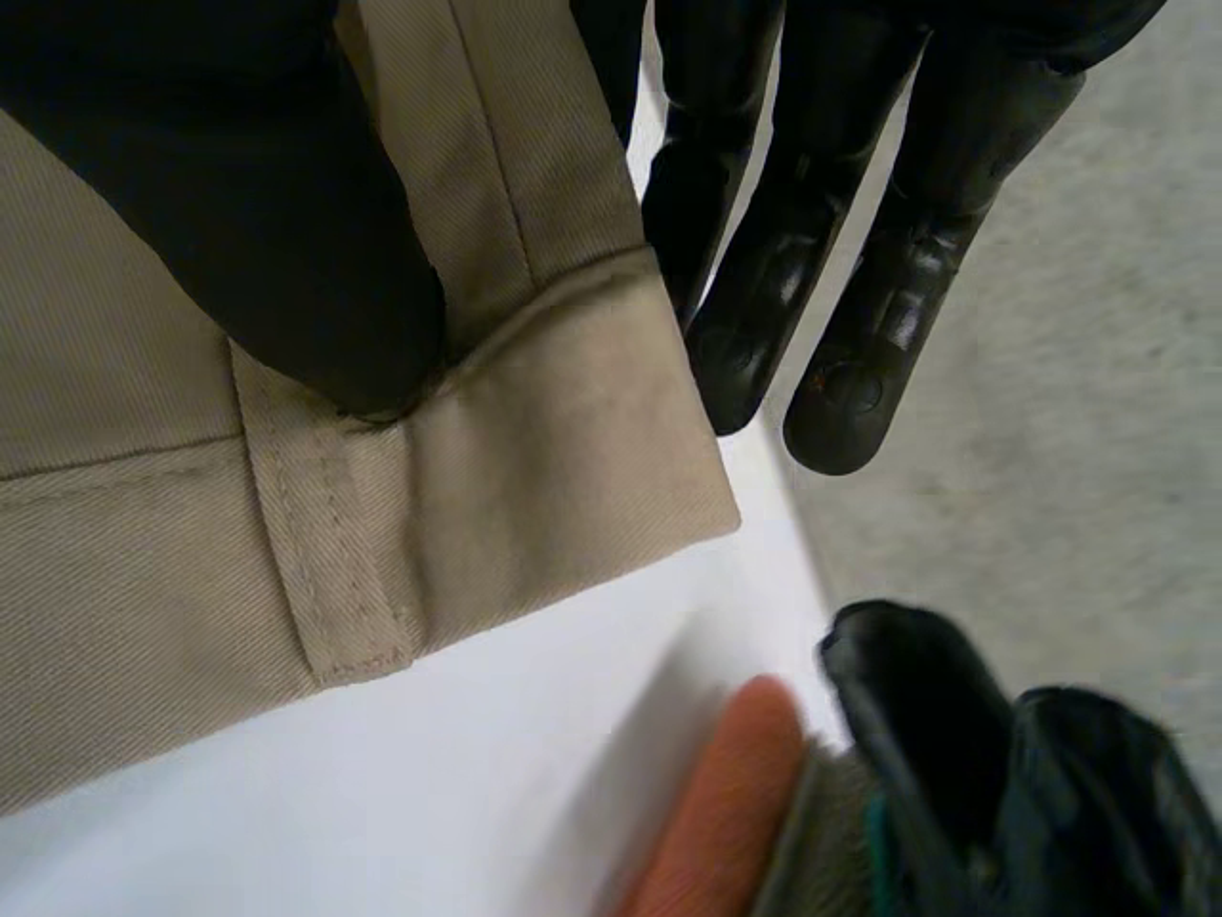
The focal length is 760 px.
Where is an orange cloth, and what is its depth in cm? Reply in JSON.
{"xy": [715, 851], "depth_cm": 25.9}
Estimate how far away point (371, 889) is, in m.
0.186
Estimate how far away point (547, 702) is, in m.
0.261
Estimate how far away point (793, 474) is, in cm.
59.9
